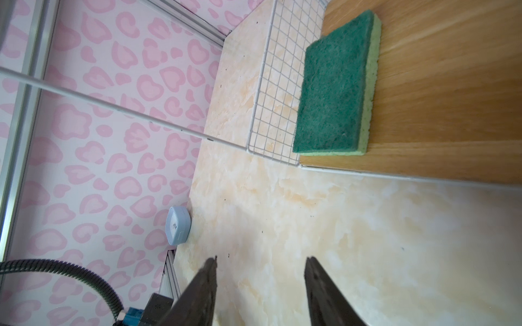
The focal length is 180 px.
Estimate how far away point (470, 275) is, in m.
0.108
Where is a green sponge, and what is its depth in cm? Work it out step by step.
Location: (334, 113)
Edge pixels: (329, 154), (346, 23)
Apparent size = √((346 − 329)² + (154 − 23)²) = 132 px
Actual size ≈ 11.7 cm
Distance from the camera = focal length × actual size ÷ apparent size = 180 × 11.7 ÷ 132 = 16.0 cm
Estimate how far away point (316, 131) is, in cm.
17.8
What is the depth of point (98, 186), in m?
0.538
